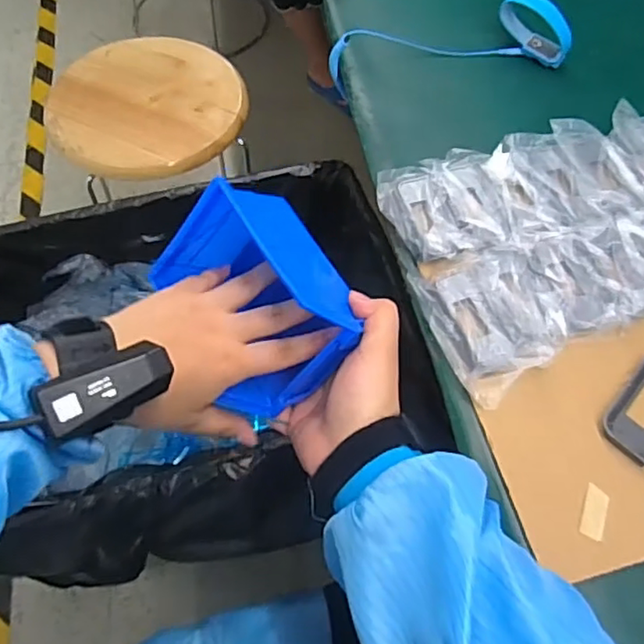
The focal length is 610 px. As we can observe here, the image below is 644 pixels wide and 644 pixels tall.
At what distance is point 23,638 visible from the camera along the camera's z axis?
995 millimetres

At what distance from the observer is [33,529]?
50.8cm

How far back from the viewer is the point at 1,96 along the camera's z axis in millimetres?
1419

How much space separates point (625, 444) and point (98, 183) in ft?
3.530

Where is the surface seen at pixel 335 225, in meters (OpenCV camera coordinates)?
(0.016, -0.113, 0.688)

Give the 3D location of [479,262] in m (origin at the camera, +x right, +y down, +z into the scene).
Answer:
(0.116, -0.045, 0.444)

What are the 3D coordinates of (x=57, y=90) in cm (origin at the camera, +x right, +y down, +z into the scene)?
(-40.2, -35.5, 90.5)

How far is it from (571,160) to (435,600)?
350 millimetres

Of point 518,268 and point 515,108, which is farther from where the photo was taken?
point 515,108

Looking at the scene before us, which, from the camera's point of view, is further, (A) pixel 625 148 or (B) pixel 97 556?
(B) pixel 97 556

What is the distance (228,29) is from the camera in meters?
1.607

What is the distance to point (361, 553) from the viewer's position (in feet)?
1.137

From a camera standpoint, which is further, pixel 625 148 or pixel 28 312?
pixel 28 312

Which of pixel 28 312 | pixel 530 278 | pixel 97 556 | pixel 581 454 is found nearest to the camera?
pixel 581 454

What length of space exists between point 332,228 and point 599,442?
15.06 inches

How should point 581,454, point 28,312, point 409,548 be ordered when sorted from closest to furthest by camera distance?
point 409,548, point 581,454, point 28,312

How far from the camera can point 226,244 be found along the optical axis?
1.568 feet

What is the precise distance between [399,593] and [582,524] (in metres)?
0.121

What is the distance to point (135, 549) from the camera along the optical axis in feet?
1.894

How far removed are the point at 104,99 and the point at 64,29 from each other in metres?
0.893

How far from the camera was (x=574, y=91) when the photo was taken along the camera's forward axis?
1.828ft

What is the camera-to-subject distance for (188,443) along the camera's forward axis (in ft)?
2.175

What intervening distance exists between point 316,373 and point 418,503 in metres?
0.116
